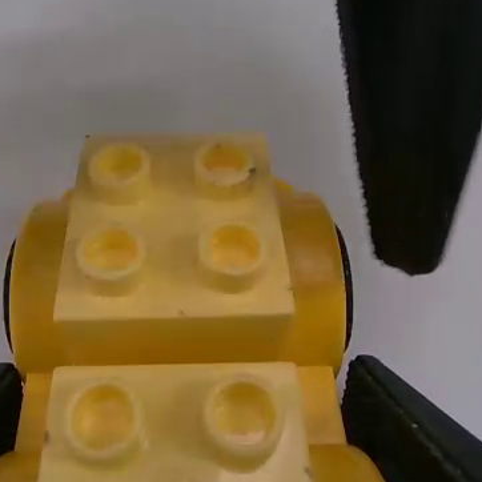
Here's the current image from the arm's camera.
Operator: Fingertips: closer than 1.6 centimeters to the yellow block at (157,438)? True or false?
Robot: False.
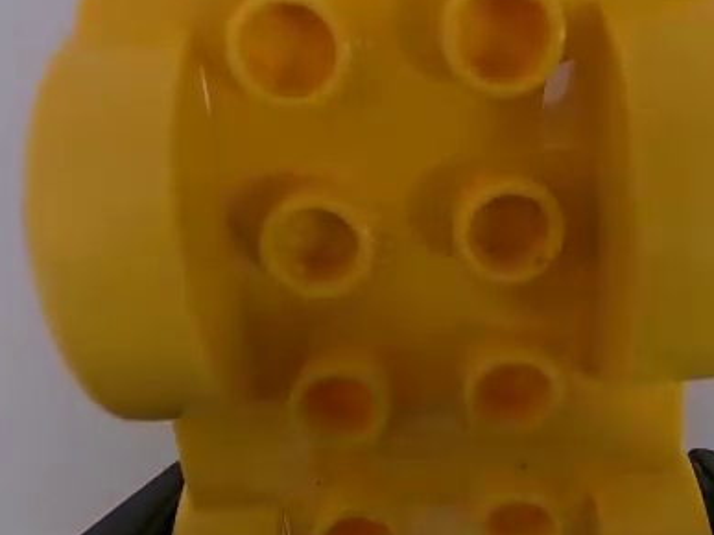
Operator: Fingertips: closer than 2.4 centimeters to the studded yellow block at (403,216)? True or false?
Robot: False.
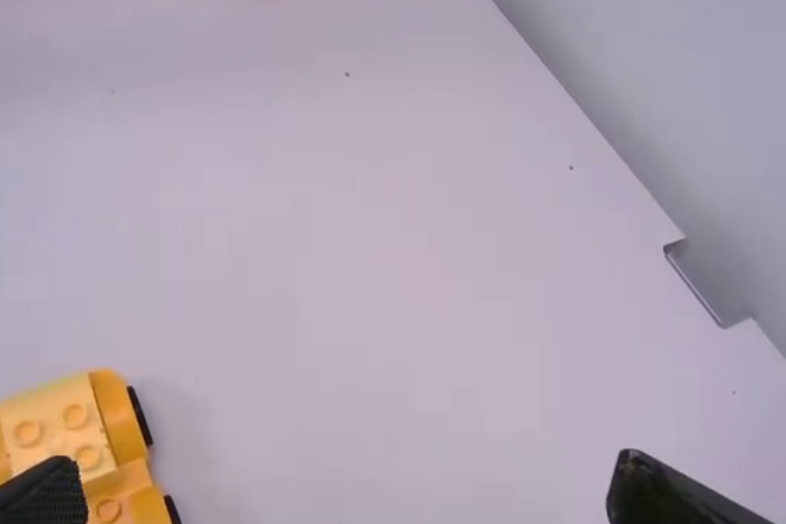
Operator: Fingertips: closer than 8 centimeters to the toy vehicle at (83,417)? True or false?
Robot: False.
